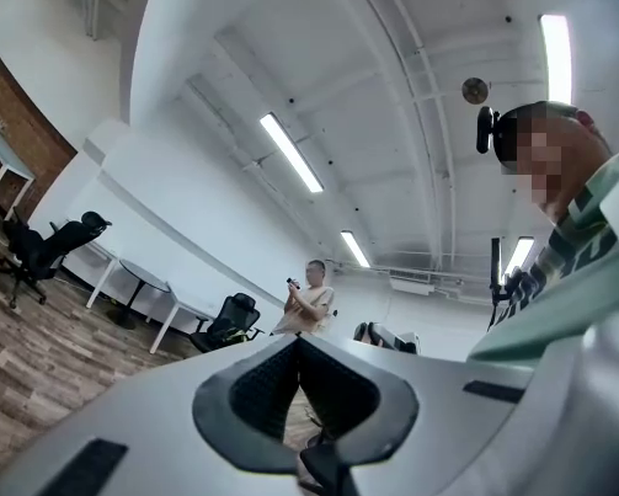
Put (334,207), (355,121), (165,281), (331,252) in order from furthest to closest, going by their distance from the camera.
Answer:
1. (331,252)
2. (334,207)
3. (165,281)
4. (355,121)

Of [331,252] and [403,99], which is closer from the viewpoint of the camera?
[403,99]

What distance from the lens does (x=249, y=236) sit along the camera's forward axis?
343.1 centimetres

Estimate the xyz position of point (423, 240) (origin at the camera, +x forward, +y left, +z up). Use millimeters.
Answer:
(3429, -2272, 132)

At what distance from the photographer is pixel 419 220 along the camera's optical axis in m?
3.088

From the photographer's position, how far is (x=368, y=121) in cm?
202.3

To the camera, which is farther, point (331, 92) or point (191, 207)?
point (191, 207)

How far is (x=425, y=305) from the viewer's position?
13.098ft

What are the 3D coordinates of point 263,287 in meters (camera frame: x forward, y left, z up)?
(3.779, 0.943, -0.832)

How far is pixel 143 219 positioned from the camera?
6.843 feet

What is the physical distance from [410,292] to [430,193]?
2583 millimetres

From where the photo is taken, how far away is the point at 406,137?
1.913 metres

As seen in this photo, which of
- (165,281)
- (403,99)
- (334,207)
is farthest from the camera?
(334,207)

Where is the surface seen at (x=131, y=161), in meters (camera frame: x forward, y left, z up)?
(1.811, 2.508, 1.217)

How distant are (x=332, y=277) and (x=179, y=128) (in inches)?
204.78

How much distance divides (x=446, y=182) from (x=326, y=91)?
6.681 ft

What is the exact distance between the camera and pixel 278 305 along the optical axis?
162.29 inches

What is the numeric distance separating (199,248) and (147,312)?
1374mm

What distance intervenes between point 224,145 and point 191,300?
265.0 centimetres

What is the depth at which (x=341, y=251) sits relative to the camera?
482.9cm

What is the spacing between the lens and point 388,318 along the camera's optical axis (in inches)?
168.99

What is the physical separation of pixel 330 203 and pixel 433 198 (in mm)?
1759

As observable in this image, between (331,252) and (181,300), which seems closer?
(181,300)
